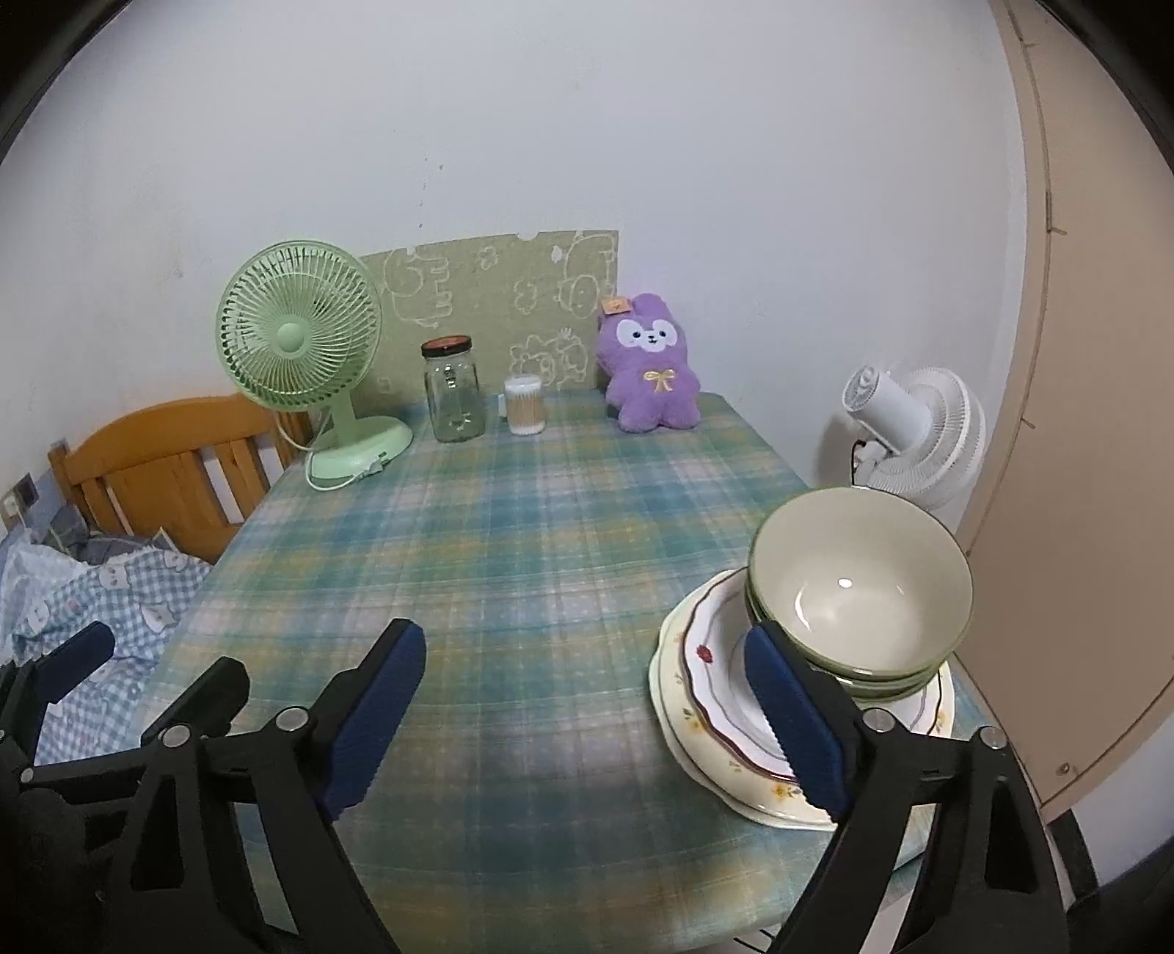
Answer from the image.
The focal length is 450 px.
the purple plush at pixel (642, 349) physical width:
0.116 m
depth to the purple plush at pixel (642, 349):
0.604 m
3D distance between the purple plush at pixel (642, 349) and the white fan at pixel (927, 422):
0.515 m
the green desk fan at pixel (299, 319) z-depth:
0.400 m
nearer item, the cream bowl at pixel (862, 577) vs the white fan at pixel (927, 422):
The cream bowl
